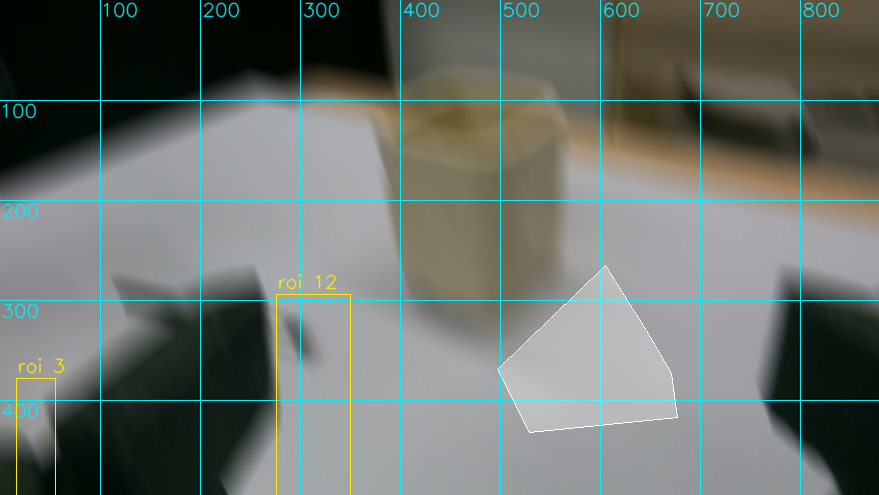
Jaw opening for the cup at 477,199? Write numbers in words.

nine centimetres

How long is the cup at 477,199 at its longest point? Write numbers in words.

thirteen centimetres

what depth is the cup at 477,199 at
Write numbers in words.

twenty-seven centimetres

